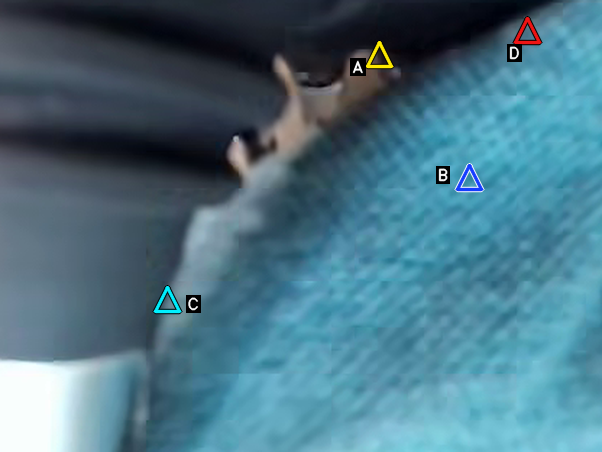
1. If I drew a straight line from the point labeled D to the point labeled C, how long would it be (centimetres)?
9.4
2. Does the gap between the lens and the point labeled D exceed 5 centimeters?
Yep.
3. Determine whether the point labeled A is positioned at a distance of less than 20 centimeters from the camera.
Yep.
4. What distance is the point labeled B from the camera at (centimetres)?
9.1
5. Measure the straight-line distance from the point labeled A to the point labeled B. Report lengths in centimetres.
3.9
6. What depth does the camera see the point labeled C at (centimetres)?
8.5
